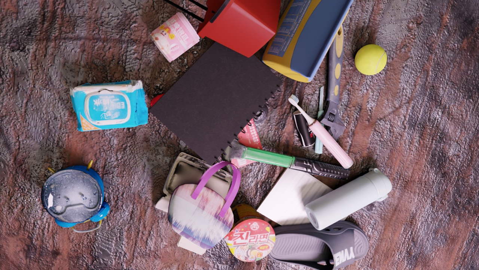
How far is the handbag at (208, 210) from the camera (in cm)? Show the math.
Opposite edges: (211, 166), (210, 248)
True size across the line of sight ≈ 16.4 cm
Apparent size = √((211 - 210)² + (248 - 166)²) = 82 px
Focal length ≈ 340 px
Depth = focal length · true size / apparent size = 340 · 16.4 / 82 = 68.0 cm
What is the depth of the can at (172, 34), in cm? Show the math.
Opposite edges: (158, 49), (191, 24)
True size across the line of sight ≈ 8.0 cm
Apparent size = √((191 - 158)² + (49 - 24)²) = 41 px
Depth = focal length · true size / apparent size = 340 · 8.0 / 41 = 66.3 cm
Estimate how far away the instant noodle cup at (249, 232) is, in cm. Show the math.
Opposite edges: (249, 204), (249, 262)
True size across the line of sight ≈ 12.9 cm
Apparent size = 262 - 204 = 58 px
Depth = focal length · true size / apparent size = 340 · 12.9 / 58 = 75.6 cm
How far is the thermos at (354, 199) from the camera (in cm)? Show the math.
Opposite edges: (310, 222), (388, 178)
True size across the line of sight ≈ 21.2 cm
Apparent size = √((388 - 310)² + (222 - 178)²) = 90 px
Depth = focal length · true size / apparent size = 340 · 21.2 / 90 = 80.1 cm
